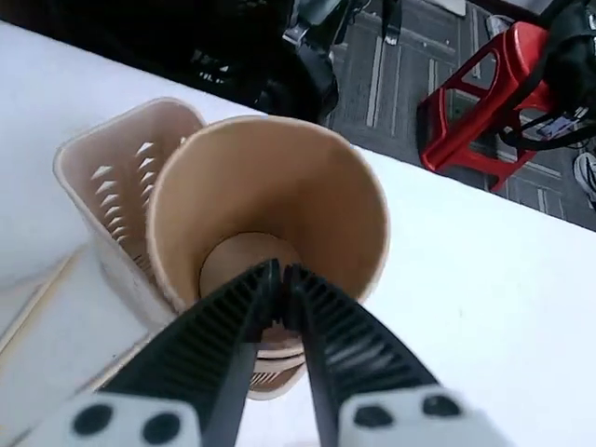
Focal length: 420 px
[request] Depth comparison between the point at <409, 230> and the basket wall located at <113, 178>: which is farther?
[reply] The point at <409, 230>.
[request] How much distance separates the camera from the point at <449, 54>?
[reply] 161.1 centimeters.
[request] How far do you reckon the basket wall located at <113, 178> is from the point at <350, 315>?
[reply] 17.5 centimeters.
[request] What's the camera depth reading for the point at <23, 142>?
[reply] 34.7 centimeters.
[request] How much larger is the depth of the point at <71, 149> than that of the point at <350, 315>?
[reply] 8.5 centimeters.
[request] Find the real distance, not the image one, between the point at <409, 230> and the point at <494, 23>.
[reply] 174.6 centimeters.
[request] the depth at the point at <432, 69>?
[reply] 154.7 centimeters.
